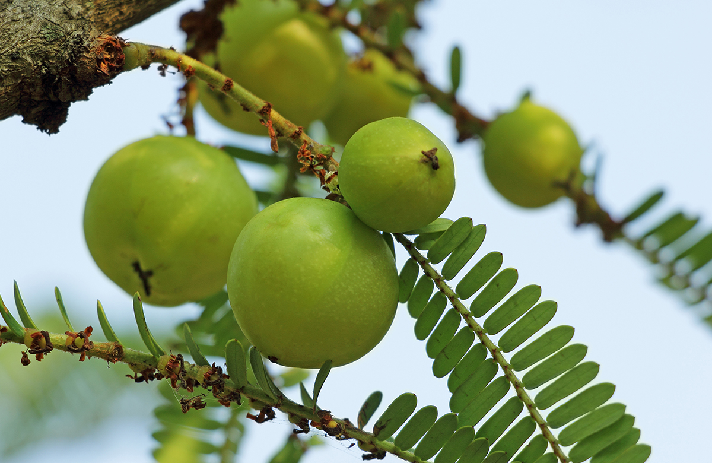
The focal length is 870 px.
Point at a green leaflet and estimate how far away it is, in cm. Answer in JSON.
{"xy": [580, 405], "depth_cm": 12.9}
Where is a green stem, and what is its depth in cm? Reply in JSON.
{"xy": [244, 100], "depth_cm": 14.0}
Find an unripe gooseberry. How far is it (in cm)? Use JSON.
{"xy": [167, 218], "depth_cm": 14.8}
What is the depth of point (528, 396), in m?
0.129
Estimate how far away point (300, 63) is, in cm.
18.5
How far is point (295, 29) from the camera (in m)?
0.186
